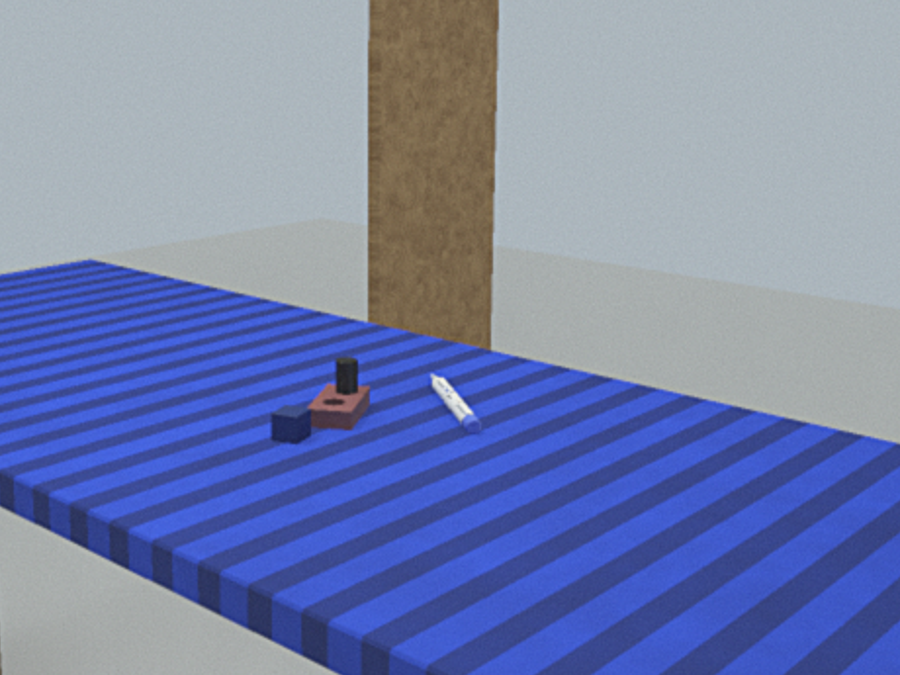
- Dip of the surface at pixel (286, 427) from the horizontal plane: 90°
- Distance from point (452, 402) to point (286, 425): 0.150 m
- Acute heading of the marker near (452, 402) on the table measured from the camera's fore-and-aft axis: 14°
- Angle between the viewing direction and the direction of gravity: 75°
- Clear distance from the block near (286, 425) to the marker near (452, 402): 0.120 m
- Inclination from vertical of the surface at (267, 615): 0°
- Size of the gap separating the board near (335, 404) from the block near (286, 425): 0.018 m
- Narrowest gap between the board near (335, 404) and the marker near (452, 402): 0.060 m
